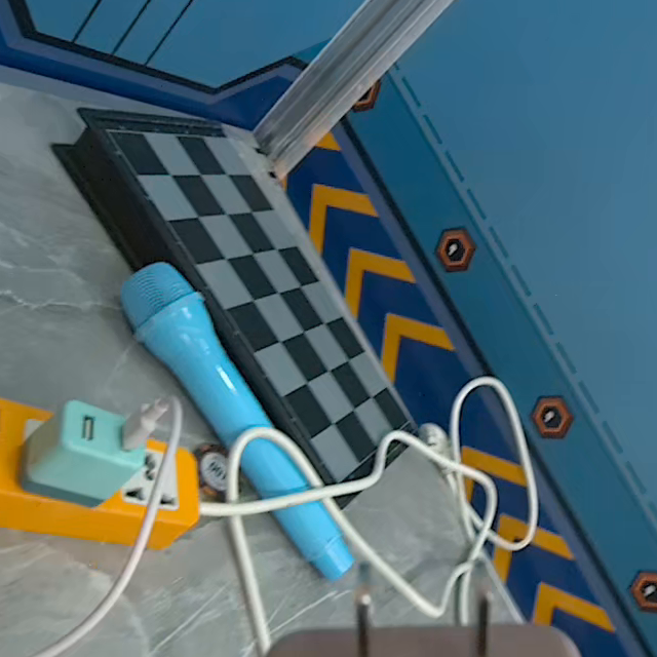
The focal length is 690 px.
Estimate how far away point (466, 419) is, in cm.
76.7
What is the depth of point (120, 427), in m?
0.327
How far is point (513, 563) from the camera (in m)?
0.779
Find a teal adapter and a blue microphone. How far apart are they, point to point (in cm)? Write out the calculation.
Teal adapter: at (84, 452), depth ~ 30.9 cm
Blue microphone: at (166, 311), depth ~ 44.2 cm
Gap in the image plane ~ 8.1 cm
Depth gap = 44.2 - 30.9 = 13.3 cm
Total distance = sqrt(gap in the image plane**2 + depth gap**2) = sqrt(8.1**2 + 13.3**2) = 15.6 cm
